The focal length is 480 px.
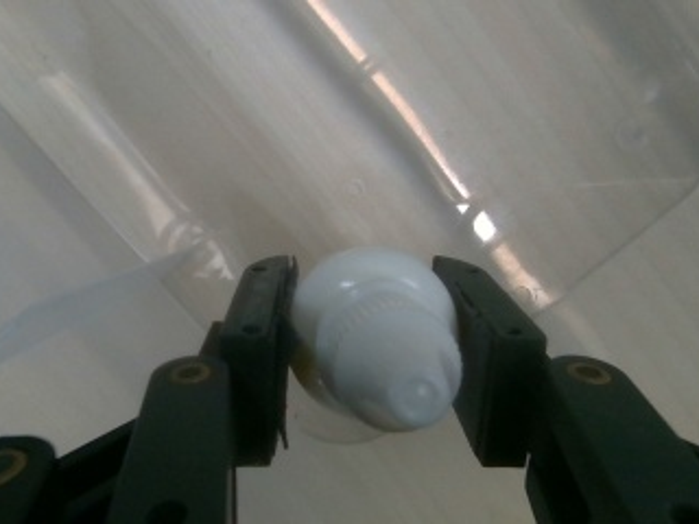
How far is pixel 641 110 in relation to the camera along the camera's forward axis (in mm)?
162

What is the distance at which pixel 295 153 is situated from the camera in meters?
0.15

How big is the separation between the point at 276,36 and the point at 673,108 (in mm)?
131

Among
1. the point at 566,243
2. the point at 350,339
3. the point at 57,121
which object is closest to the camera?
the point at 350,339

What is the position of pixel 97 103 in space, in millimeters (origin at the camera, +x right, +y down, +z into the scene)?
(-79, -50, 143)

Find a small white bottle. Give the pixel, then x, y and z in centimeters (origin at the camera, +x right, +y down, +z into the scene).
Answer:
(378, 332), at (0.4, 1.1, 7.3)

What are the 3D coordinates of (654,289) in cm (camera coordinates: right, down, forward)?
(10.8, 1.0, 17.6)

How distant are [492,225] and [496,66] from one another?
5.1 cm

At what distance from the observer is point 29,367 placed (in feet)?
0.52

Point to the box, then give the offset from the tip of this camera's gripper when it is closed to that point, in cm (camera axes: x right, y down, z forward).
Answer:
(553, 132), offset (6.6, -5.1, 4.7)

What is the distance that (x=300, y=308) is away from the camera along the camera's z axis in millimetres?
88

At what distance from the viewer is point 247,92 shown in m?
0.15

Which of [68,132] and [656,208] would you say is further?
[656,208]

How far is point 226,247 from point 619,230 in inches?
5.31

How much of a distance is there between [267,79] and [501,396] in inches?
4.59

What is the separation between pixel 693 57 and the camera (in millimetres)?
160

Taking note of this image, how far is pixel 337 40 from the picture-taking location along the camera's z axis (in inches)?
5.79

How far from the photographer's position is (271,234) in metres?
0.16
